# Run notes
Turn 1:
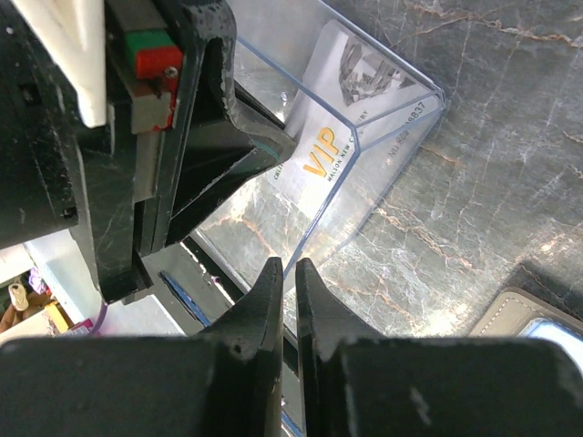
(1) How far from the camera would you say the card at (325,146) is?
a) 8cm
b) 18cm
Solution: b
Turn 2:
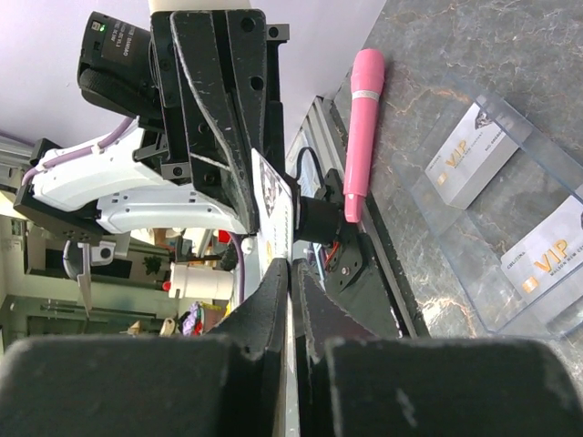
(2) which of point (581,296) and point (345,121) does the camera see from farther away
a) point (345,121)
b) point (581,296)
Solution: a
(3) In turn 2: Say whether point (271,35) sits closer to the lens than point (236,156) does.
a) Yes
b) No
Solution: b
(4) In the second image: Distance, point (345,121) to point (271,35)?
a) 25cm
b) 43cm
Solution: b
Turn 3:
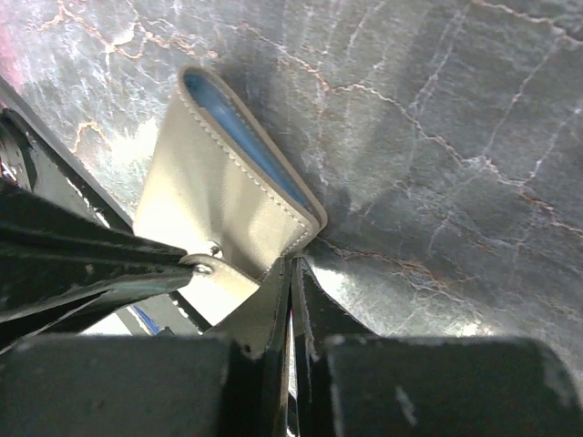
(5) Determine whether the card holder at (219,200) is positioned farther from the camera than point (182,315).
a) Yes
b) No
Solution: b
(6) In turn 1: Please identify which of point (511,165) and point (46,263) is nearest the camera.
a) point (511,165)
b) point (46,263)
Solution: a
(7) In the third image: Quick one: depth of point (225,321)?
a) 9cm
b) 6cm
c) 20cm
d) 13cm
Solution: a
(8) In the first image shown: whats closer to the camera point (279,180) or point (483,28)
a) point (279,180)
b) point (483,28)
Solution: b
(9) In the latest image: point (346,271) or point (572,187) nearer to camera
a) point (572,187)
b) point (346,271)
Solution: a
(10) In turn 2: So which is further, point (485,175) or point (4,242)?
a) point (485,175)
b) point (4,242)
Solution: b
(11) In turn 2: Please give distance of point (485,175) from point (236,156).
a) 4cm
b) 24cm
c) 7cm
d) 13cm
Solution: b
